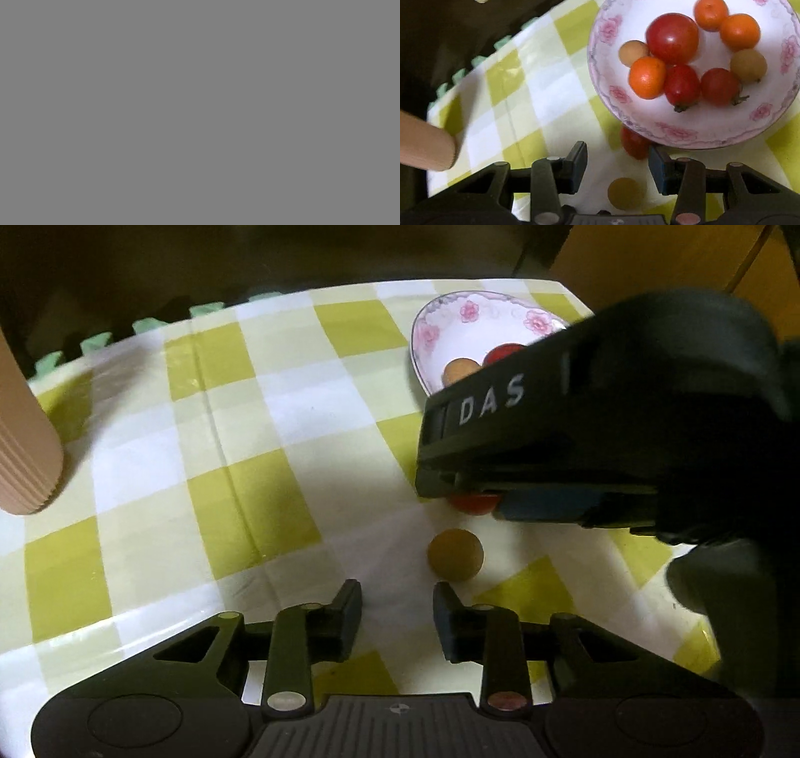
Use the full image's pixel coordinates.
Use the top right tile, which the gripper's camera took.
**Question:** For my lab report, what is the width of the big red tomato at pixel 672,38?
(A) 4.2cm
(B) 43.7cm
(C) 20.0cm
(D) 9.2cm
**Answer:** A

